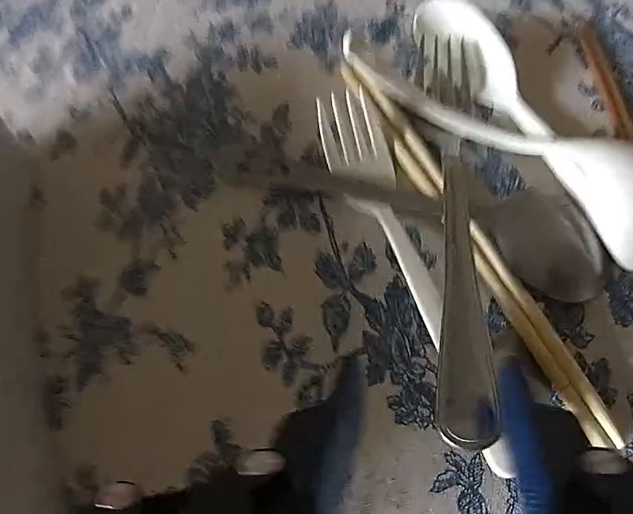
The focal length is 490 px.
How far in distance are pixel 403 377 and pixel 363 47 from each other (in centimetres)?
15.8

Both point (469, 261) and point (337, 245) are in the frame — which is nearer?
point (469, 261)

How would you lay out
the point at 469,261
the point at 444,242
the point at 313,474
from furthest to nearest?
the point at 444,242 > the point at 469,261 > the point at 313,474

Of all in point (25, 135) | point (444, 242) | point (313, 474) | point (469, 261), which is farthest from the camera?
point (25, 135)

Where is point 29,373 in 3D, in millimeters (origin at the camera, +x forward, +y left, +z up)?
(159, 111, -43)

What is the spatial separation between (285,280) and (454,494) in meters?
0.09

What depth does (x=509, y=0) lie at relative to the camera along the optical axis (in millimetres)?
239

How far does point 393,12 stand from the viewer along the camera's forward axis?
238mm

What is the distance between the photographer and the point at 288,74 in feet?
0.73

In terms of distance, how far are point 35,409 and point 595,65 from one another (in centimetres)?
29.6

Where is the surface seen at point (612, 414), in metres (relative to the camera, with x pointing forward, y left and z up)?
(0.137, -0.097, -0.055)

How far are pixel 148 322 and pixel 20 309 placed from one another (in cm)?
5.7

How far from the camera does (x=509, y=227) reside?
0.17 meters

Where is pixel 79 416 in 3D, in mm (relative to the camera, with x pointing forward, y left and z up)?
(159, 91, -57)

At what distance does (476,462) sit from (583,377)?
0.147 feet

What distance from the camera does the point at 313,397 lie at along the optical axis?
15.4cm

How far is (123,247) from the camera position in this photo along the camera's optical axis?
0.19 m

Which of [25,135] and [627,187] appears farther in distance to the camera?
[25,135]

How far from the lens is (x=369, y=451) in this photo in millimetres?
144

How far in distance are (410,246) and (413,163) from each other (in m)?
0.04

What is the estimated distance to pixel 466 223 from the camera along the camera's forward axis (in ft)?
0.53

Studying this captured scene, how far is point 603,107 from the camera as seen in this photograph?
0.20 meters

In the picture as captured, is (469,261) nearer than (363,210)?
Yes
